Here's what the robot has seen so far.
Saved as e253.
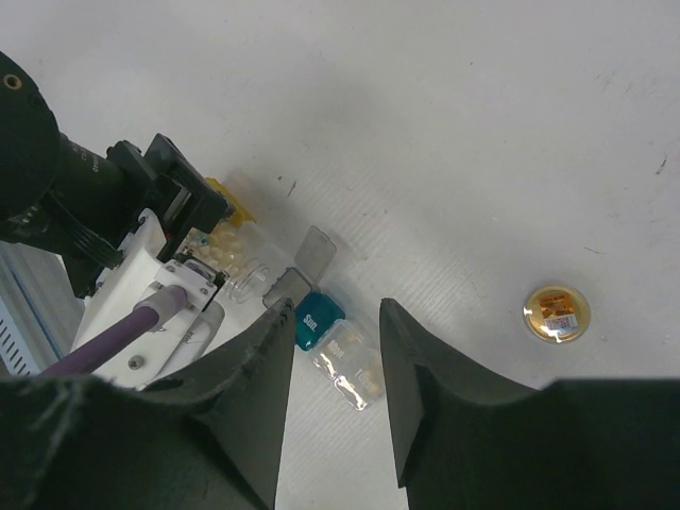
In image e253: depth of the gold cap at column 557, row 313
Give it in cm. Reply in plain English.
The camera is 25.9 centimeters from the gold cap at column 557, row 313.

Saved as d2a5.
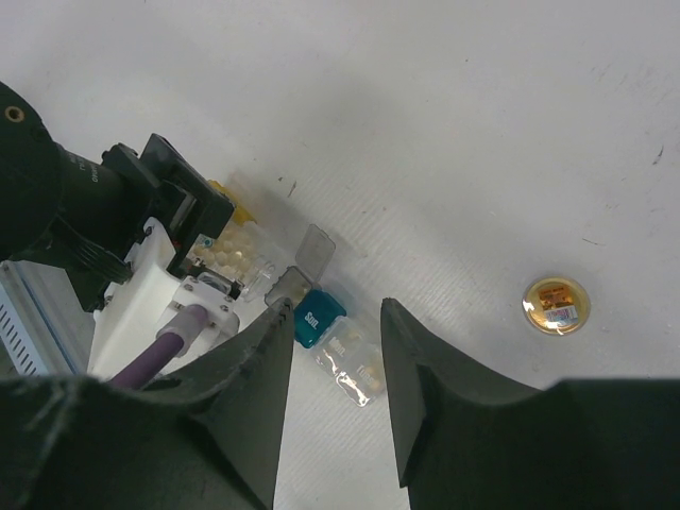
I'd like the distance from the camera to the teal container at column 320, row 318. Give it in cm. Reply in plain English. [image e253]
Estimated at 30.5 centimeters.

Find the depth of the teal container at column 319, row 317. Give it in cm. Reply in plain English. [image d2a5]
I'd say 30.8 centimeters.

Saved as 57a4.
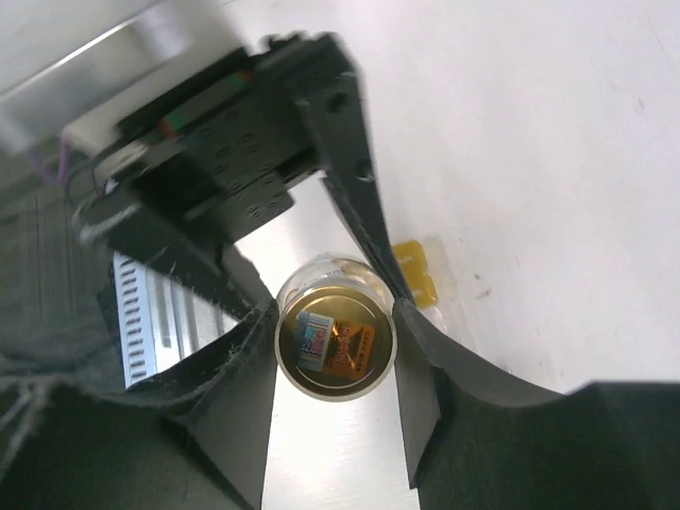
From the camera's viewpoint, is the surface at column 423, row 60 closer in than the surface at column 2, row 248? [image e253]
Yes

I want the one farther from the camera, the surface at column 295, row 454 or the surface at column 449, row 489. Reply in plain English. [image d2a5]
It would be the surface at column 295, row 454.

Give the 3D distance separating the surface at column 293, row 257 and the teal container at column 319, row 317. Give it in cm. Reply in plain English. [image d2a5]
Around 6.5 centimeters.

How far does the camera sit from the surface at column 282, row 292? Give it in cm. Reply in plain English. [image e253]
Approximately 32.1 centimeters.

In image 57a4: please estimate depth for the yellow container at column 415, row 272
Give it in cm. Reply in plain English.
Somewhere near 34.9 centimeters.

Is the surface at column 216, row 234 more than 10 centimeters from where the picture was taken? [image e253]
Yes

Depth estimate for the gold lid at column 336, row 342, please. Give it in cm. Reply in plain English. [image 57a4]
Approximately 13.1 centimeters.

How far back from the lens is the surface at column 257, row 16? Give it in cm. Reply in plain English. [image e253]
It's roughly 39.8 centimeters from the lens.

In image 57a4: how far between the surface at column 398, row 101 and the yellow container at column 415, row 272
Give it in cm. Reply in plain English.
Somewhere around 17.8 centimeters.

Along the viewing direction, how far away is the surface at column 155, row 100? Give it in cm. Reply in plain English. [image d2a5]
About 44.0 centimeters.

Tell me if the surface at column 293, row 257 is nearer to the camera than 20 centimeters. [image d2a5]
No

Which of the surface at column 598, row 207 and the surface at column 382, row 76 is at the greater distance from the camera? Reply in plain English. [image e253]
That would be the surface at column 382, row 76.

